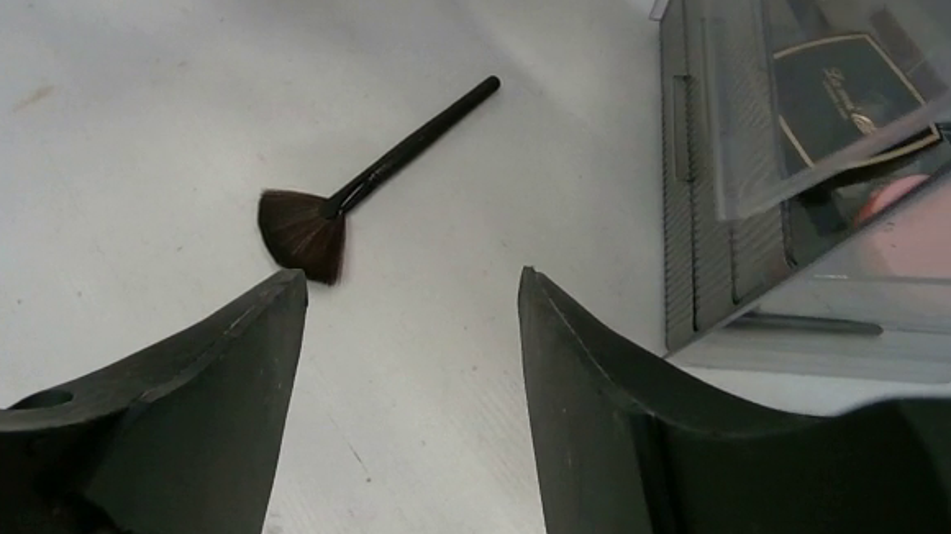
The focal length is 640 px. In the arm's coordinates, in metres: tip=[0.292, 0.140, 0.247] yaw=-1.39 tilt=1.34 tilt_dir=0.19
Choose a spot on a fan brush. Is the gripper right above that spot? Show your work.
Fan brush: at (300, 223)
Going straight down, the gripper lands at: (437, 428)
Offset right in the image ≈ -0.087 m
Offset up in the image ≈ 0.120 m
Image right, in the arm's axes = (cos(yaw), sin(yaw)) = (cos(-1.39), sin(-1.39)) = (0.180, -0.984)
Image up, in the arm's axes = (-sin(yaw), cos(yaw)) = (0.984, 0.180)
Move = offset right × image right + offset up × image up = -0.087 × (0.180, -0.984) + 0.120 × (0.984, 0.180) = (0.102, 0.107) m
Goal = tip + move = (0.292, 0.140) + (0.102, 0.107) = (0.394, 0.247) m
Distance to move = √(0.102² + 0.107²) = 0.148 m
Lined up (within 0.02 m)? 0.148 ≥ 0.02, so no
